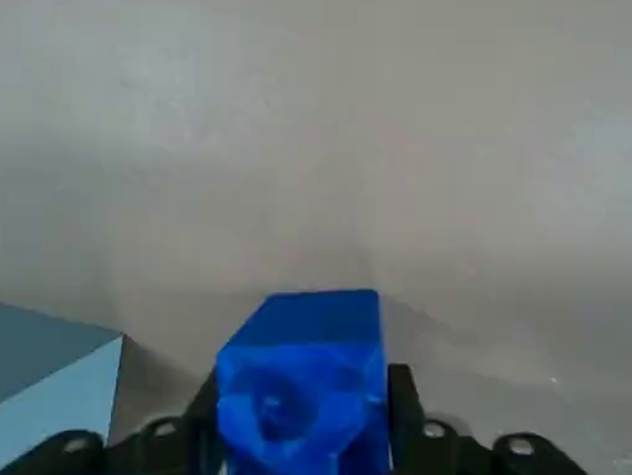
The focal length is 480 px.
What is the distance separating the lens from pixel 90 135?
0.649ft

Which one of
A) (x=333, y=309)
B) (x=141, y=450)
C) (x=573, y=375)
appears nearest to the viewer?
(x=141, y=450)

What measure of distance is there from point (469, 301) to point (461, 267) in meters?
0.014

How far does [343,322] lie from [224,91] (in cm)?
10.4

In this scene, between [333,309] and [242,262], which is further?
[242,262]

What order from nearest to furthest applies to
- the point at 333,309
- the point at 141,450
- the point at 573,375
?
the point at 141,450
the point at 333,309
the point at 573,375

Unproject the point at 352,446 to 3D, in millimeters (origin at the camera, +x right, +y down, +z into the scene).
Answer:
(9, 51, 117)

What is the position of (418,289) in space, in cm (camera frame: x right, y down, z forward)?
(4.1, 2.1, 18.8)

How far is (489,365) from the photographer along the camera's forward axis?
0.617 ft

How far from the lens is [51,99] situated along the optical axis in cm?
19.8

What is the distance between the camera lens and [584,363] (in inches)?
7.22

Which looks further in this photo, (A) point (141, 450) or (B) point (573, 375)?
(B) point (573, 375)

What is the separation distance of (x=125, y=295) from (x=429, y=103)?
14.6cm

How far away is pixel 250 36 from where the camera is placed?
186 millimetres

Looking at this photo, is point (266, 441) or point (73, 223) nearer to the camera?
point (266, 441)

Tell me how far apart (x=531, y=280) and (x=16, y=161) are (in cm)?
21.5

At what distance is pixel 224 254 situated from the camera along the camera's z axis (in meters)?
0.196

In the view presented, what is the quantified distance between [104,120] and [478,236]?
15.7 centimetres

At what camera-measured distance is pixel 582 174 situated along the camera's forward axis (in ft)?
0.578

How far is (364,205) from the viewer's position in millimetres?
187

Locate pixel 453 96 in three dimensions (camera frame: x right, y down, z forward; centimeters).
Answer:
(5.3, -5.4, 17.9)

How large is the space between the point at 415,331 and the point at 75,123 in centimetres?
16.1

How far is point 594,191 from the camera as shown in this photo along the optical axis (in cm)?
17.6
